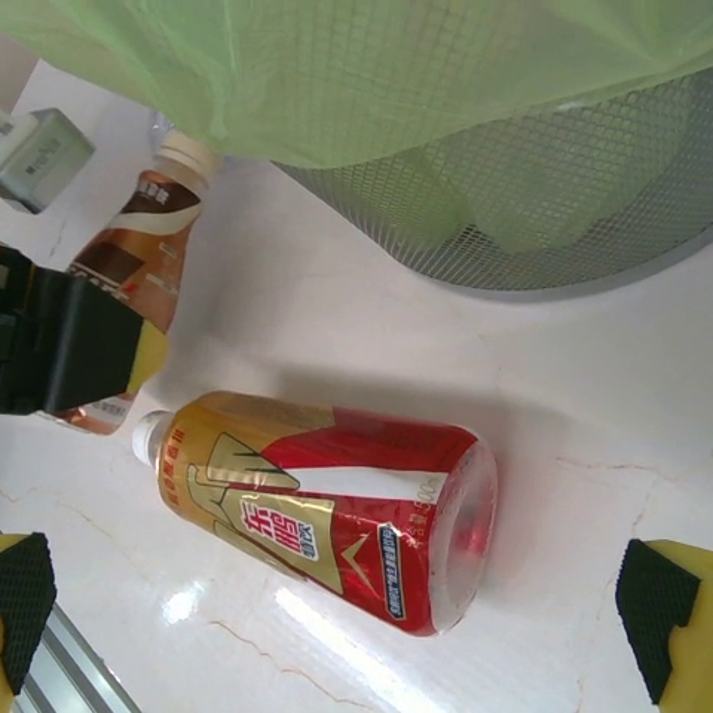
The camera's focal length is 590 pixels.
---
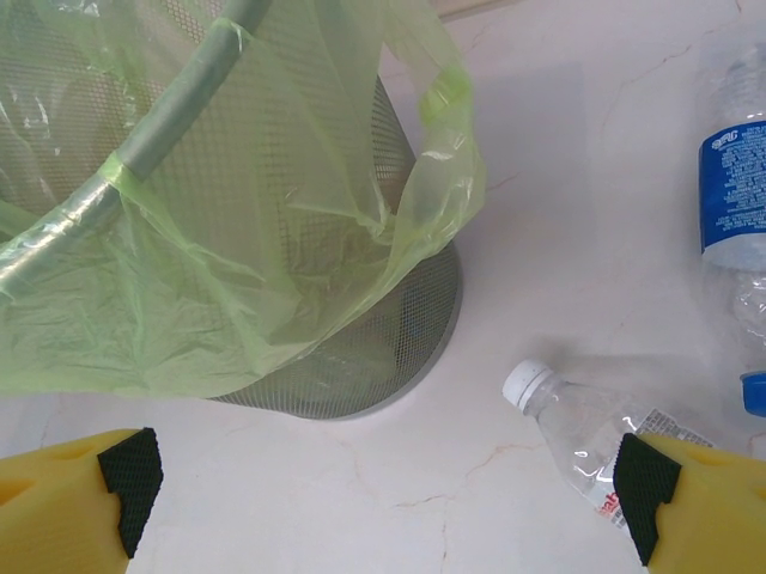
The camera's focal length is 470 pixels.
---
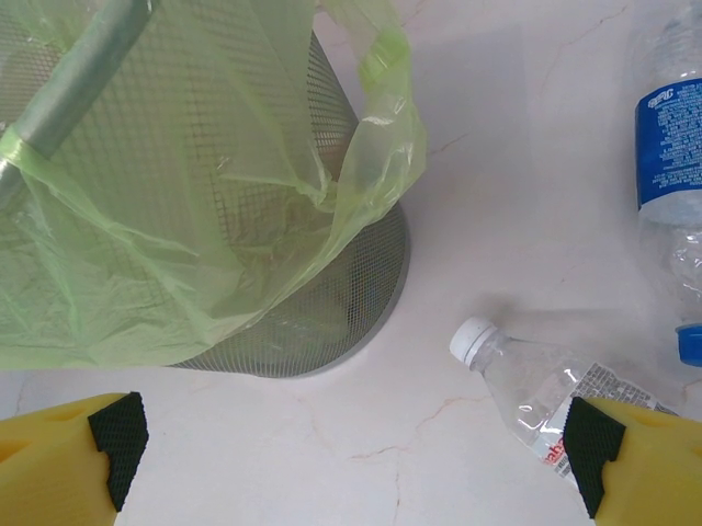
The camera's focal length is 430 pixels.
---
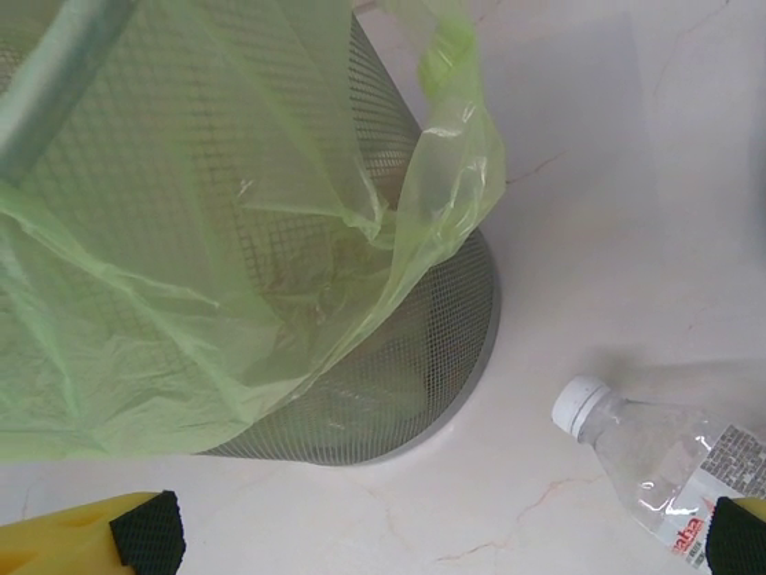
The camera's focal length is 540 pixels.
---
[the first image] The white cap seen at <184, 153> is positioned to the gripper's left.
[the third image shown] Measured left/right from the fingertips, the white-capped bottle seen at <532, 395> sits ten centimetres right.
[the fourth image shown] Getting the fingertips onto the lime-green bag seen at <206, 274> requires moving six centimetres left, two centimetres up and six centimetres forward.
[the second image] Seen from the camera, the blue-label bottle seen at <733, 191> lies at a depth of twenty-seven centimetres.
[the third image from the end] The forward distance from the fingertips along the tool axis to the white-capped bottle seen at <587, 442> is eleven centimetres.
